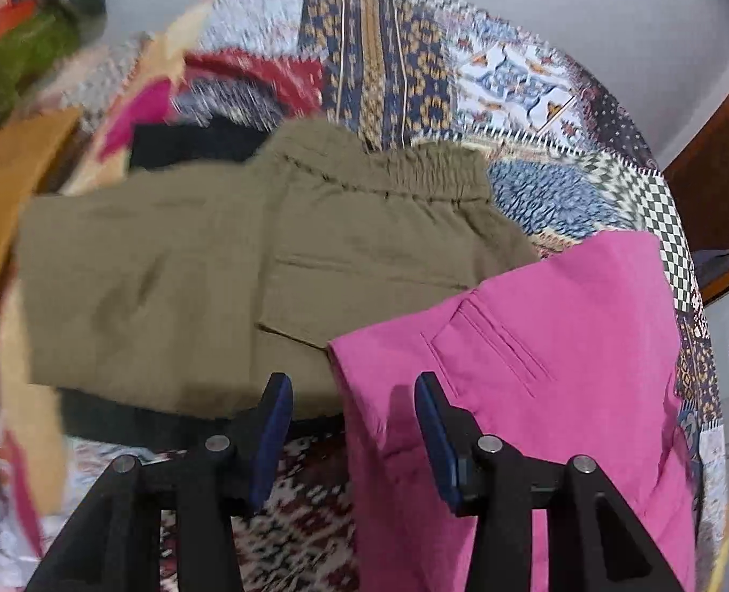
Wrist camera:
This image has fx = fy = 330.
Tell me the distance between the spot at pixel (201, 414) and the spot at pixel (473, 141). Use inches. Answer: Approximately 13.6 inches.
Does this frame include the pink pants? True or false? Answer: True.
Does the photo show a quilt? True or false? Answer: True.
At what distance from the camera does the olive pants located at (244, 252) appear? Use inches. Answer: 7.1 inches.
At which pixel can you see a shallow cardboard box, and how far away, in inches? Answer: I can't tell, because I don't see any shallow cardboard box.
